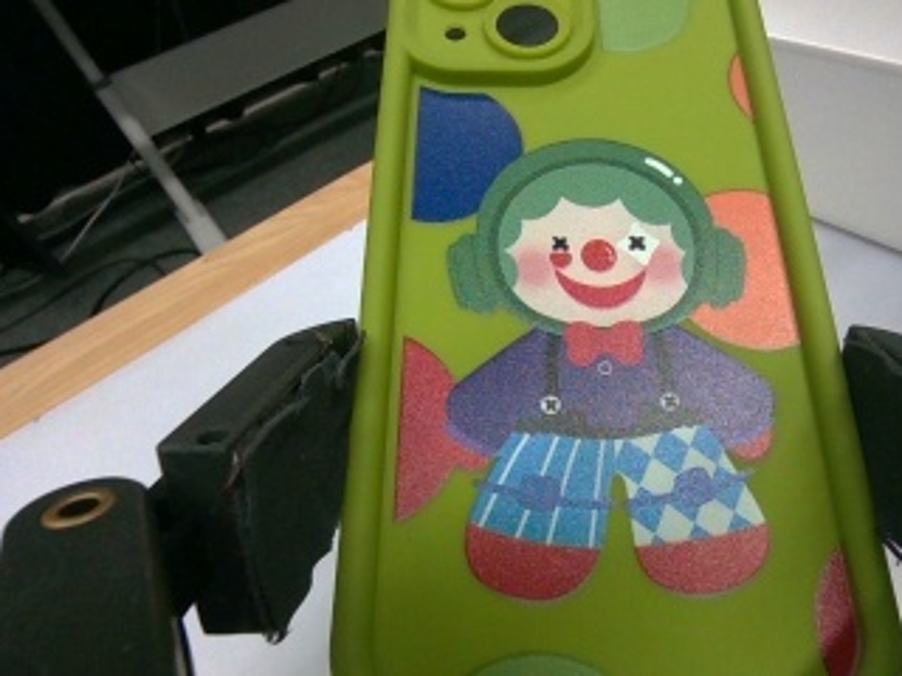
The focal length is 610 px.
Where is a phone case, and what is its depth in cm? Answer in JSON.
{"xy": [610, 516], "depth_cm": 7.7}
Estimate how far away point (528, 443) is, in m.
0.080
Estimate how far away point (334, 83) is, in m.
2.001
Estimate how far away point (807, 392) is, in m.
0.084
